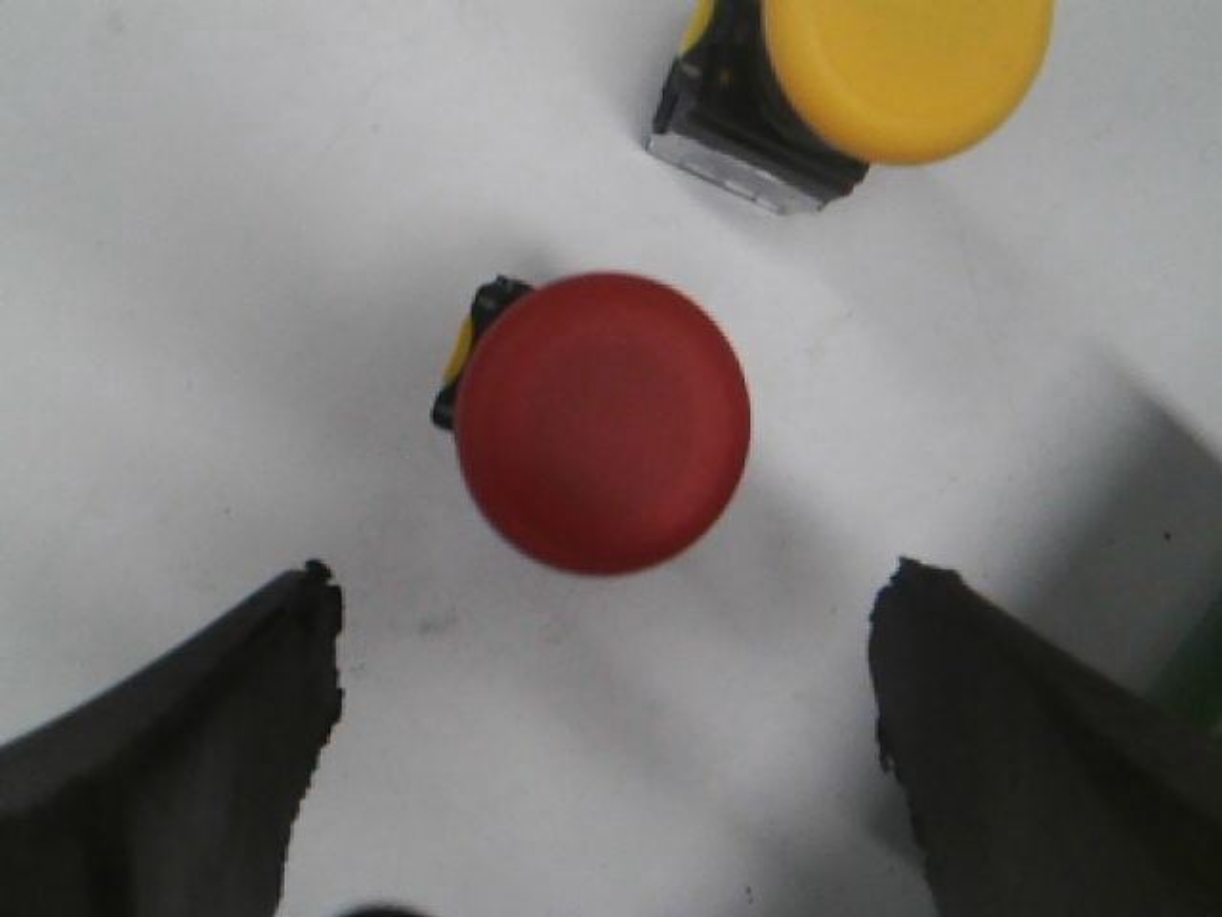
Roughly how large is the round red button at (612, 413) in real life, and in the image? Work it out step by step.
Actual size ≈ 3.8 cm
Endpoints: (498, 529), (707, 319)
Size in pixels = √((707 − 498)² + (529 − 319)²) = 296 px
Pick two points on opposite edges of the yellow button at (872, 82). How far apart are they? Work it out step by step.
Actual size ≈ 3.4 cm
Endpoints: (778, 82), (1032, 82)
Size in pixels = 1032 − 778 = 254 px
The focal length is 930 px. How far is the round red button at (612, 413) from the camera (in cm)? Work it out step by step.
Distance = focal length × actual size / size in pixels = 930 × 3.8 / 296 = 11.9 cm
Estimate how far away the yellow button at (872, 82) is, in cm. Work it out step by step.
Distance = focal length × actual size / size in pixels = 930 × 3.4 / 254 = 12.4 cm
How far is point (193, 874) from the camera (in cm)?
8.2
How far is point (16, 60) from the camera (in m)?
0.170
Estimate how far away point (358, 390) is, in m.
0.186
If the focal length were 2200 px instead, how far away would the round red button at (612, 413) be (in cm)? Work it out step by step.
Distance = focal length × actual size / size in pixels = 2200 × 3.8 / 296 = 28.2 cm
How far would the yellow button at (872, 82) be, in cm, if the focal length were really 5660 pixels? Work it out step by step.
Distance = focal length × actual size / size in pixels = 5660 × 3.4 / 254 = 75.8 cm
